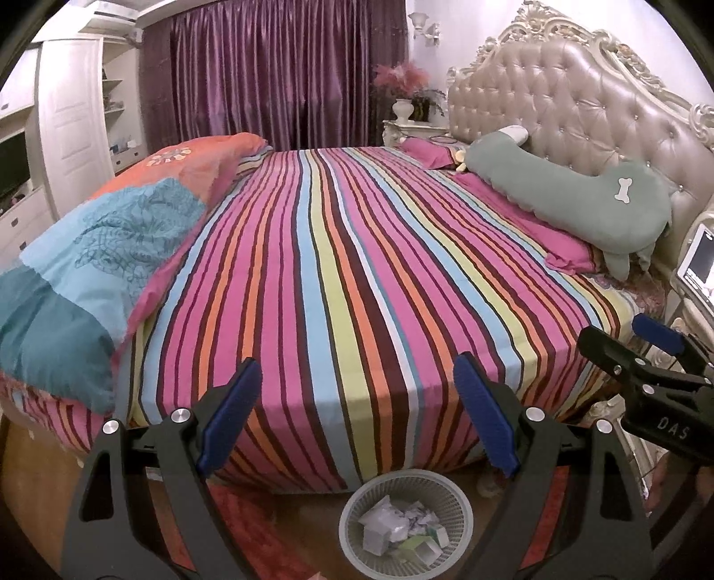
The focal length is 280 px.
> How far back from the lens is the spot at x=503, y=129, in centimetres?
I'd estimate 94.1 cm.
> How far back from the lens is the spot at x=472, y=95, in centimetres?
I'd estimate 123.0 cm.
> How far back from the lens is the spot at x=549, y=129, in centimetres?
I'd estimate 77.5 cm.
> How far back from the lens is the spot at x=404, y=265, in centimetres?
I'd estimate 52.5 cm.
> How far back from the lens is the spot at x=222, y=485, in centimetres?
I'd estimate 38.3 cm.
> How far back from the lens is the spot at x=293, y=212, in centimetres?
I'd estimate 71.6 cm.
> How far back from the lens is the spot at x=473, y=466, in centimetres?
62.8 cm from the camera.
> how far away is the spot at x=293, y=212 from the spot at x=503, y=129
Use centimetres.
Looks like 99.3 cm.
